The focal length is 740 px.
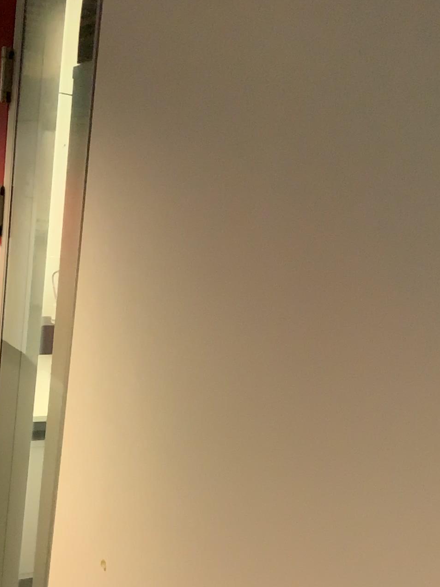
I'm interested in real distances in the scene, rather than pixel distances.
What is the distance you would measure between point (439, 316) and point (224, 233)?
0.35m

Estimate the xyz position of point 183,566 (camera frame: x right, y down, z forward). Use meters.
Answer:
(-0.05, 0.35, 0.93)

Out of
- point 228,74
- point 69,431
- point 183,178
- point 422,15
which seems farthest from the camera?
point 69,431

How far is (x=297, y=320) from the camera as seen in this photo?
76cm

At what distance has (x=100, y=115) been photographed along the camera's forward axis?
1.30 metres

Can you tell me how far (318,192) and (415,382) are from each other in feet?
0.74

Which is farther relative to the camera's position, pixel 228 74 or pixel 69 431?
pixel 69 431

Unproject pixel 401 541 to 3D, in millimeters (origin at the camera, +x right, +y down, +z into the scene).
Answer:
(154, 210, 612)

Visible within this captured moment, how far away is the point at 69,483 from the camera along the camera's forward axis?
4.33ft

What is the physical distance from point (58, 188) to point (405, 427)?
1244 mm

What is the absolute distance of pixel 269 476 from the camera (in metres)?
0.78

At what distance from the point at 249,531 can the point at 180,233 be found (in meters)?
0.40

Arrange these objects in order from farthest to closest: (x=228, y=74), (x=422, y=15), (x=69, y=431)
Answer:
(x=69, y=431) > (x=228, y=74) > (x=422, y=15)

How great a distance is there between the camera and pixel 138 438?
41.9 inches

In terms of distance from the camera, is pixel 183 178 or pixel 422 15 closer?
pixel 422 15

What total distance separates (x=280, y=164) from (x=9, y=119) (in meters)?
1.09

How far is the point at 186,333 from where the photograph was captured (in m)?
0.96

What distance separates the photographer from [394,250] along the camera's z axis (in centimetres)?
64

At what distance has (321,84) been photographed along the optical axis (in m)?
0.74

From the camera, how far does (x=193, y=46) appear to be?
38.4 inches

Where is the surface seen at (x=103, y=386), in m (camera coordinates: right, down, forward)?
(-0.19, 0.15, 1.18)

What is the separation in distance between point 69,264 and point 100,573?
0.73 m
